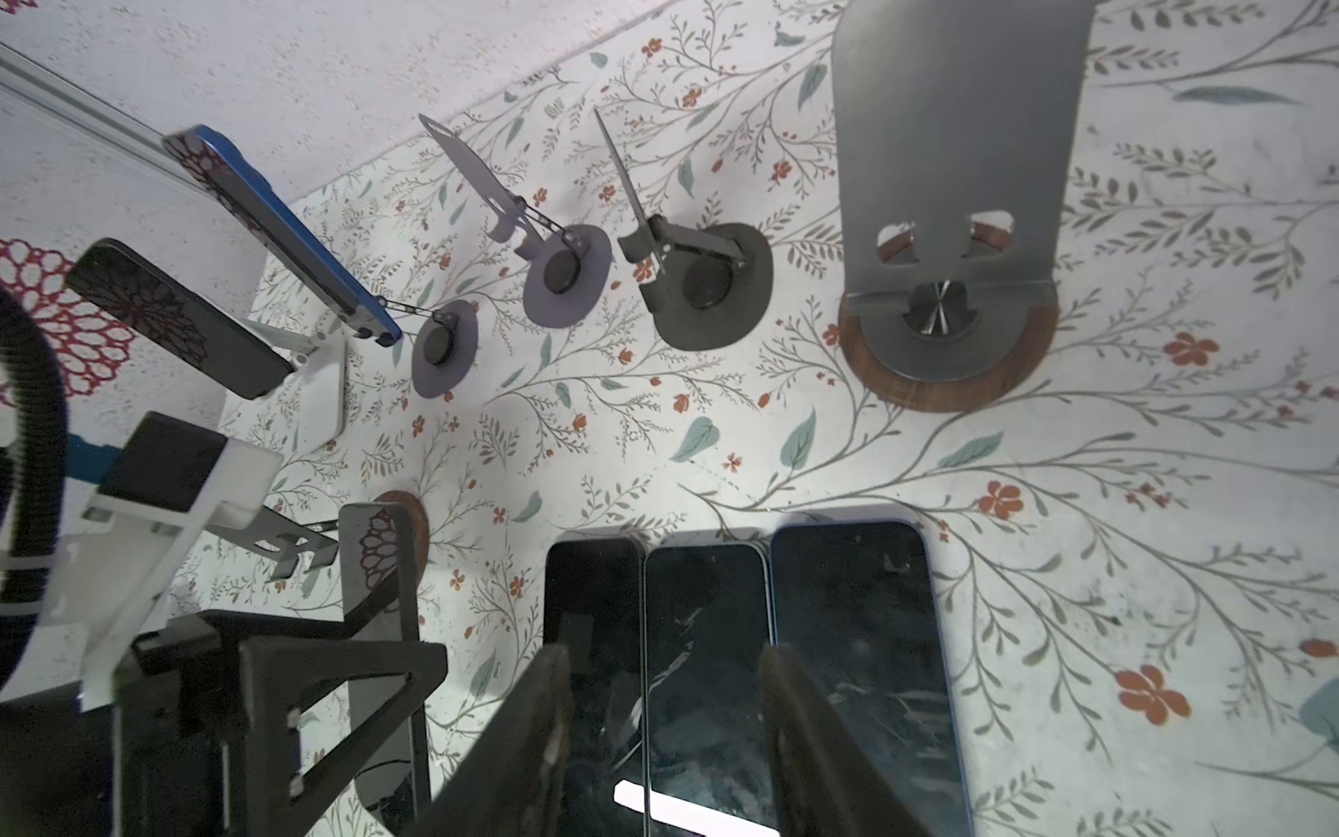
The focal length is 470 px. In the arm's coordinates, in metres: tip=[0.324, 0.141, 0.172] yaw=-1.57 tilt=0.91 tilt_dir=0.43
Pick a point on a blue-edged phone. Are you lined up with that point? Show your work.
Blue-edged phone: at (202, 149)
Where the gripper would land if lowered vertically: (816, 627)
Offset right in the picture ≈ -0.267 m
Offset up in the picture ≈ 0.223 m
Picture right, in the arm's axes = (cos(yaw), sin(yaw)) = (cos(-1.57), sin(-1.57)) = (0.001, -1.000)
Picture up, in the arm's axes = (-sin(yaw), cos(yaw)) = (1.000, 0.001)
Move = offset right × picture right + offset up × picture up = -0.267 × (0.001, -1.000) + 0.223 × (1.000, 0.001) = (0.223, 0.267) m
Goal = tip + move = (0.324, 0.141) + (0.223, 0.267) = (0.547, 0.408) m
Length of the move = √(0.223² + 0.267²) = 0.348 m
Lined up (within 0.02 m)? 0.348 ≥ 0.02, so no
